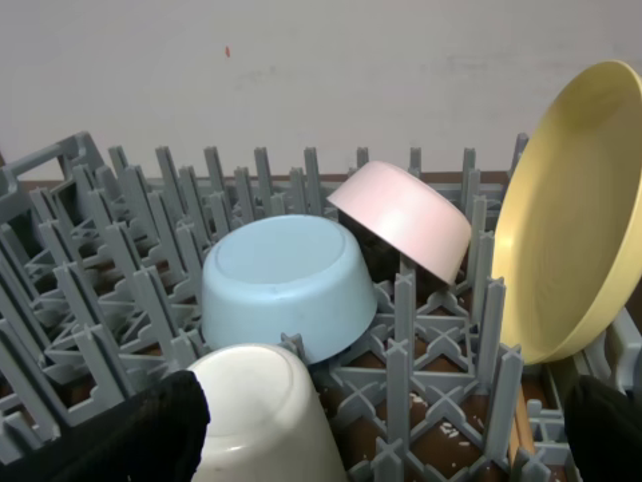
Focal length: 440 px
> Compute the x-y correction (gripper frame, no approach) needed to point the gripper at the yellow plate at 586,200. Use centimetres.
right by 12.9, down by 2.6
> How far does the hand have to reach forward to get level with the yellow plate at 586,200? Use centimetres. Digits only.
19.0
